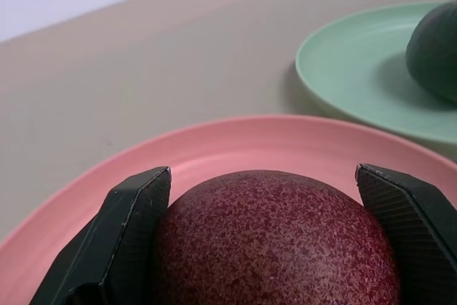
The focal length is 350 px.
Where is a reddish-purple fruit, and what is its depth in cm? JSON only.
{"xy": [274, 266], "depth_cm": 6.6}
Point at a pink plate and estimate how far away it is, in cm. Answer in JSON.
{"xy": [323, 149], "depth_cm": 16.9}
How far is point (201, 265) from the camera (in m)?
0.07
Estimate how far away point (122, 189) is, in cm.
8.1
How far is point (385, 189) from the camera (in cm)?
8.4
